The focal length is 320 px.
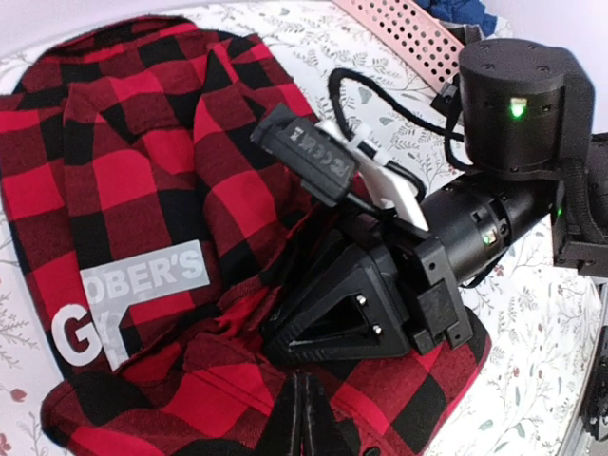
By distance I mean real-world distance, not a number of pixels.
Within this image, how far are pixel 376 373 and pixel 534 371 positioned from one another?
27.2cm

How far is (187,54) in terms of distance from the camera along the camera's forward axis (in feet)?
0.846

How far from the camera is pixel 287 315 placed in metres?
0.160

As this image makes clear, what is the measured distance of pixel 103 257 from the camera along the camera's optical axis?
16.6 centimetres

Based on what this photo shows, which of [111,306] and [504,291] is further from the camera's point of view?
[504,291]

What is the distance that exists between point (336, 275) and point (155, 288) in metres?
0.105

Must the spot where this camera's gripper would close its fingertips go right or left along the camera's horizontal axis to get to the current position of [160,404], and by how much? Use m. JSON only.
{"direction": "left", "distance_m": 0.065}

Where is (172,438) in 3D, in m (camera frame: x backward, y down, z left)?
(-0.108, 0.090, 0.054)

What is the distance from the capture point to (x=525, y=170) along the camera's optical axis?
0.438 ft

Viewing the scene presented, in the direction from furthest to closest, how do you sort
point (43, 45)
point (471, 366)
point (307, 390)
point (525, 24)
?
point (525, 24), point (43, 45), point (471, 366), point (307, 390)

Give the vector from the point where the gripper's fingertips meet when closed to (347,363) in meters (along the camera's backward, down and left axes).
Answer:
(-0.065, 0.022, -0.024)

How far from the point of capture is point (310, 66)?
0.332 metres

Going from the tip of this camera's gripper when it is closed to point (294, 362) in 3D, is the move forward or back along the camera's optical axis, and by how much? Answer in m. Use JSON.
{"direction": "forward", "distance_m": 0.062}

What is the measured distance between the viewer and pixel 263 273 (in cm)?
16.7

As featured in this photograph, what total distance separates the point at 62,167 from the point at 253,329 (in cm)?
17.2

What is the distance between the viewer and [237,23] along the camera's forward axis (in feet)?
1.065

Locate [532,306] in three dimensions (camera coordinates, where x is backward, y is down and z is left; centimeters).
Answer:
(-31.5, 10.0, -28.0)

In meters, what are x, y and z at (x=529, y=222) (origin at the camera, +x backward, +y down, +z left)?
(-0.159, -0.001, -0.135)

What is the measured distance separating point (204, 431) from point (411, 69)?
478 millimetres

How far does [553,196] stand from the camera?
0.516 feet

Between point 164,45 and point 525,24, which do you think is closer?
point 164,45

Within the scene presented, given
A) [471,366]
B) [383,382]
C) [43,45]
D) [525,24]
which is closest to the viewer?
[383,382]

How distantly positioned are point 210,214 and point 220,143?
6.3 centimetres

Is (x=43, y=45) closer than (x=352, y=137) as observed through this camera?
No

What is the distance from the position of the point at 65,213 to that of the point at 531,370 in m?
0.461

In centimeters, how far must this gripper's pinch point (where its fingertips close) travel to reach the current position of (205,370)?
6.2

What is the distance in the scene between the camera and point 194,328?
0.170 m
